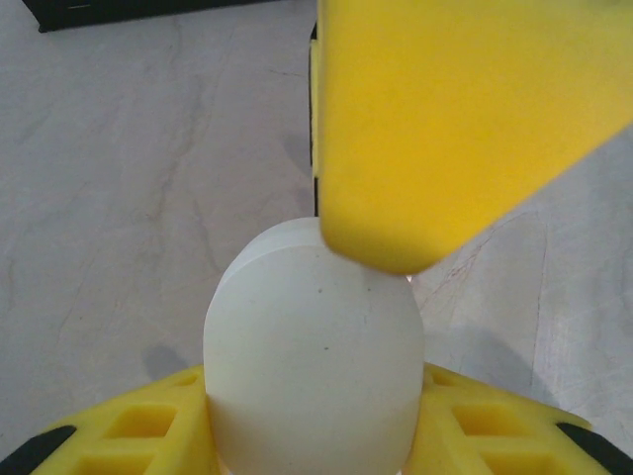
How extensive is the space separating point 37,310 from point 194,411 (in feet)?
0.852

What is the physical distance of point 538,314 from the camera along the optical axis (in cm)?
23.1

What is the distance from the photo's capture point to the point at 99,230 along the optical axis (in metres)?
0.288

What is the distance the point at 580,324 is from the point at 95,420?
0.254m

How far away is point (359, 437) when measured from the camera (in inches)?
2.70

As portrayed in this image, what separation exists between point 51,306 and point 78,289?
2.0 centimetres

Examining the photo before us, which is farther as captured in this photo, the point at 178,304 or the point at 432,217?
the point at 178,304

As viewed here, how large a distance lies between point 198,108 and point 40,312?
0.200 metres

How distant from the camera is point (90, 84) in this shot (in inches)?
14.37

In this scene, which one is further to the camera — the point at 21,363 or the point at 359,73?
the point at 21,363

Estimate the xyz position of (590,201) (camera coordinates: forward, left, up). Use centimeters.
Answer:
(26.1, -19.0, 2.5)

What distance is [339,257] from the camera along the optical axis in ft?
0.210

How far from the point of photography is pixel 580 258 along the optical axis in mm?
244

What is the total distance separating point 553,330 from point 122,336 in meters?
0.265

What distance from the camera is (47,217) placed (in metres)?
0.298

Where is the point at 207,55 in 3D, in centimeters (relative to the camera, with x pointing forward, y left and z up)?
(36.8, 9.9, 17.4)

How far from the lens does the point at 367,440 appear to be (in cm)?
6.9

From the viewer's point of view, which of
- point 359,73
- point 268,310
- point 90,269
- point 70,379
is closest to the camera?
point 359,73

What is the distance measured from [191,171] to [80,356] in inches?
5.93

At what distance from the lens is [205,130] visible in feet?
1.063

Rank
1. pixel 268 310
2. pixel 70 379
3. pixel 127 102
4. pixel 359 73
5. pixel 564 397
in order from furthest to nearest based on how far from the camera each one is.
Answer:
pixel 127 102 → pixel 70 379 → pixel 564 397 → pixel 268 310 → pixel 359 73

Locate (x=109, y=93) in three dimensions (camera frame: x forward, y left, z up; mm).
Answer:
(357, 187, 135)

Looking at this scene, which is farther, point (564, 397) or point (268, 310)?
point (564, 397)
